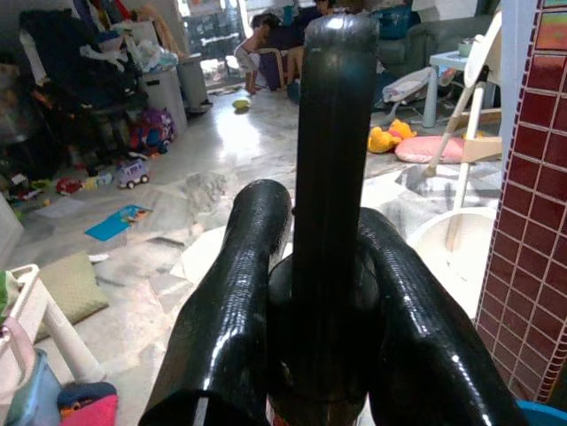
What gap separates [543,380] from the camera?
0.640 metres

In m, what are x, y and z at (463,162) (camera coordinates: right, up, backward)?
(0.612, 0.170, -1.246)

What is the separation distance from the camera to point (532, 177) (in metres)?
0.544

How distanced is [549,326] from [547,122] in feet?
1.090

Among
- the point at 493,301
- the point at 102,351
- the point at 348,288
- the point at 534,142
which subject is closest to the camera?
the point at 348,288

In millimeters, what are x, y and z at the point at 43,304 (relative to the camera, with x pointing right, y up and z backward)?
(-576, -219, -857)

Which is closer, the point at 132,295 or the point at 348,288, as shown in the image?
the point at 348,288

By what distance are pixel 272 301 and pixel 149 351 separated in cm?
116.6

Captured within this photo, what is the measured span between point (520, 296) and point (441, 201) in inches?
38.05

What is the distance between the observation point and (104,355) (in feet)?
3.591

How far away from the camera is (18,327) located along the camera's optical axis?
718mm

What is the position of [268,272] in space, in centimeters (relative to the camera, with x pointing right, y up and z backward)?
(-0.3, -1.1, -6.9)

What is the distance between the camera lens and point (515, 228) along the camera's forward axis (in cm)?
60.2

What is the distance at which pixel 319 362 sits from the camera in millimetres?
67

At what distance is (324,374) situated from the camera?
0.223 ft

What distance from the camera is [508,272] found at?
64.2 centimetres

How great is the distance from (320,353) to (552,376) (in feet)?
2.522

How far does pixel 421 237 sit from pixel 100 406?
98.9 centimetres

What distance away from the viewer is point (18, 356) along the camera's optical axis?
703 millimetres

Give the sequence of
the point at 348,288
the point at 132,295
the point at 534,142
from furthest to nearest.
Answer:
the point at 132,295 > the point at 534,142 > the point at 348,288

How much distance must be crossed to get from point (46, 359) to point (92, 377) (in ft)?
0.409

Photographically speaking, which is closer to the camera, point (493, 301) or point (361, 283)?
point (361, 283)

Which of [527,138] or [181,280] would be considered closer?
[527,138]
